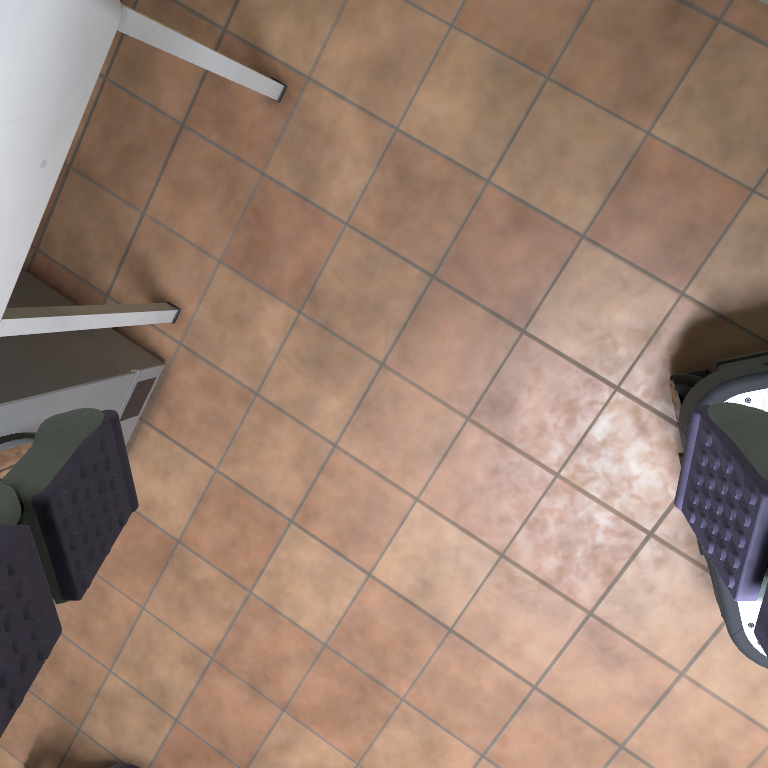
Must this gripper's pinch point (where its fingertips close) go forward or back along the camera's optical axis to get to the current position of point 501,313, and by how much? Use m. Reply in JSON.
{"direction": "forward", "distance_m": 1.210}

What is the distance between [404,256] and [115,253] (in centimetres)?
63.6

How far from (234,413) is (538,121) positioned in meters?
0.833

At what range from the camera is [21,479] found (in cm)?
11.4

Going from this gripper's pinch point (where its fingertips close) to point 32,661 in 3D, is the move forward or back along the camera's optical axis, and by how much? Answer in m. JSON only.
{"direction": "back", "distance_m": 0.034}

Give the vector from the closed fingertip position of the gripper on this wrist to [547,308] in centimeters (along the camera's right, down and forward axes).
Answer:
(29.8, -15.3, 118.7)

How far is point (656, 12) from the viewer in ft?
3.950

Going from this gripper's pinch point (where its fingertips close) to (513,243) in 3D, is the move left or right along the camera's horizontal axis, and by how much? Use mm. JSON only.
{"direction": "right", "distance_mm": 235}

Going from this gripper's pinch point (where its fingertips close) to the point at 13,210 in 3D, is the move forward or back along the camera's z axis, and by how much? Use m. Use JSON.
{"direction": "forward", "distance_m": 0.769}

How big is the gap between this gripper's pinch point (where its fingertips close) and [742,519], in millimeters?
60

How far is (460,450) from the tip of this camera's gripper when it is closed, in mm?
1286

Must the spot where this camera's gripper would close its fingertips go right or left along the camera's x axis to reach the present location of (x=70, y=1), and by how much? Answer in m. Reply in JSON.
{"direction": "left", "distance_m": 0.354}

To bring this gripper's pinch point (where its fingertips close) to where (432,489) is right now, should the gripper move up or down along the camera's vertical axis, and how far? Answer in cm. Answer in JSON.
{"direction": "down", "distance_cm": 19.8}

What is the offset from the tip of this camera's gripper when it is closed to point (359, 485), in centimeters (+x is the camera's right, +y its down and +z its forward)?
(-5.4, 19.5, 133.9)

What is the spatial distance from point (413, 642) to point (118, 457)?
1.470 metres

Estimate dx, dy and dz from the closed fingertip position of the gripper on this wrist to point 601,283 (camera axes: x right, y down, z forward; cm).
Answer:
(38.9, -19.5, 115.6)

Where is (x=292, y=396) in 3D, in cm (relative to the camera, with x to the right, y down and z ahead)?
(-18.9, 2.6, 148.5)

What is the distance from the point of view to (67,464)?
4.68 inches

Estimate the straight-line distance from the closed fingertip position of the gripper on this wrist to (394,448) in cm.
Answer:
131.2

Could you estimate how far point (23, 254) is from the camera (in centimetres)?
97.5
